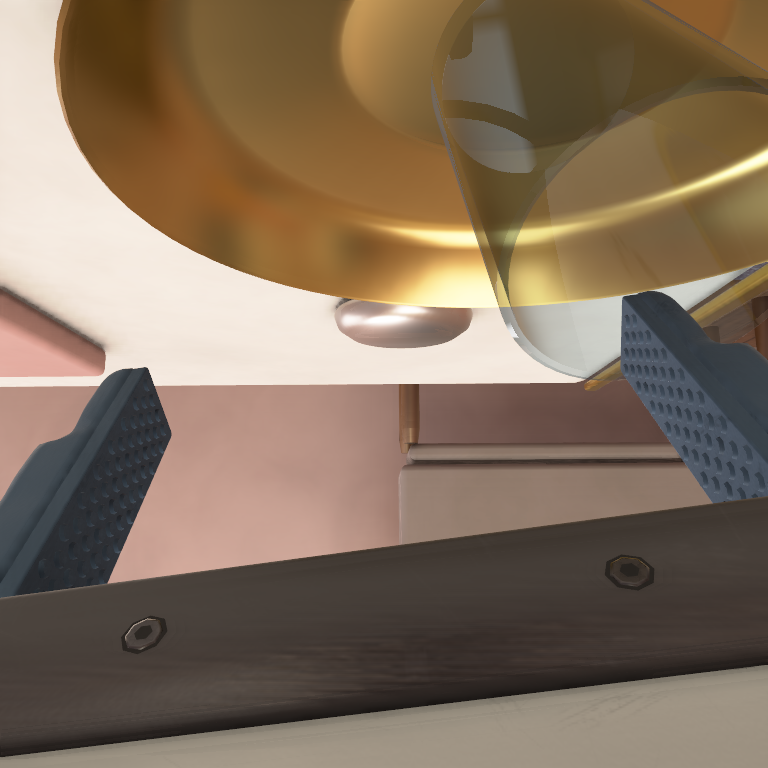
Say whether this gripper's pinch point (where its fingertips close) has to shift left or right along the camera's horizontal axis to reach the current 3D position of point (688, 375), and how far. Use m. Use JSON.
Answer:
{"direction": "right", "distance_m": 0.055}

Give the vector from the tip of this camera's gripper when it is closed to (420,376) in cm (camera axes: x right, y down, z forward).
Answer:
(4.5, -0.6, 69.0)

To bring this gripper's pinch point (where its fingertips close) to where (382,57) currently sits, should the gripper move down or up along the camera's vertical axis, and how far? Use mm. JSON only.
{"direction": "up", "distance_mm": 114}

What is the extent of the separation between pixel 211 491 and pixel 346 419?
56.0 centimetres

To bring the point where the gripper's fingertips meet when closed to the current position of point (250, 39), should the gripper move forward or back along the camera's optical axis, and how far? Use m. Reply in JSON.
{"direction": "forward", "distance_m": 0.064}

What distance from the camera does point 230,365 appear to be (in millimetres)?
784

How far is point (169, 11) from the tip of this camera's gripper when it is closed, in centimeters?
13.3

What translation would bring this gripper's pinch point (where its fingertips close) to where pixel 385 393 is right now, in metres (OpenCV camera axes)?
(0.005, 0.040, 2.411)

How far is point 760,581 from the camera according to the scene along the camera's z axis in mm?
66

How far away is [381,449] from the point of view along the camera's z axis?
99.79 inches

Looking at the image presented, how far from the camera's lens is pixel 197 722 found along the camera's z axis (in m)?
0.062

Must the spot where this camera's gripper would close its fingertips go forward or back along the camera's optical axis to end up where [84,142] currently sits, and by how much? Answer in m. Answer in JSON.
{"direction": "forward", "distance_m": 0.050}

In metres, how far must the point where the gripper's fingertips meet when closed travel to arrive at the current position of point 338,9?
0.133

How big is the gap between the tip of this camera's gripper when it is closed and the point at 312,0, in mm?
130

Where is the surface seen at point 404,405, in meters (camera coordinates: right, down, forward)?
(0.058, 0.061, 1.939)

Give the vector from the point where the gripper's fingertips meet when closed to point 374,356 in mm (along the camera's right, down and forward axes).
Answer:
(-11, -26, 581)

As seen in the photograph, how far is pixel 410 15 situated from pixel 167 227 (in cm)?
12.5

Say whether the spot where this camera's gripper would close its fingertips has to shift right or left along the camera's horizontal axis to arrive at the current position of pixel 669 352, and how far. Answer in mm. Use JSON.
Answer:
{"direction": "right", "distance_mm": 54}

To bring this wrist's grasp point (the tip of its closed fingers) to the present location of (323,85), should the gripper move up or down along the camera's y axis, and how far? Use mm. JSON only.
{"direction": "up", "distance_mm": 110}

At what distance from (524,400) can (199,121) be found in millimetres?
2390
